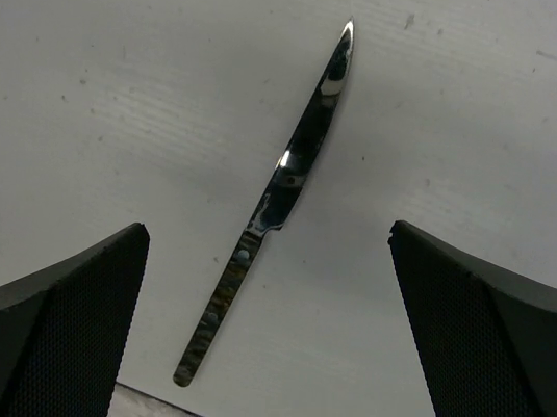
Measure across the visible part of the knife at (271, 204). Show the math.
Physical span ≈ 1.7 cm
Edge pixels: (260, 199), (289, 213)
Apparent span = √((289 − 260)² + (213 − 199)²) = 32 px
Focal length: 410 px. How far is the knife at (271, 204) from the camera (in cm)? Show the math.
Distance = focal length × physical span ÷ apparent span = 410 × 1.7 ÷ 32 = 21.8 cm
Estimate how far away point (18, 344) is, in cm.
7.3
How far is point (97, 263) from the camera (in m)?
0.106
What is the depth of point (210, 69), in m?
0.207
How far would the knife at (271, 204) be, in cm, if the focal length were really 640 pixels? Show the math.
Distance = focal length × physical span ÷ apparent span = 640 × 1.7 ÷ 32 = 34.0 cm
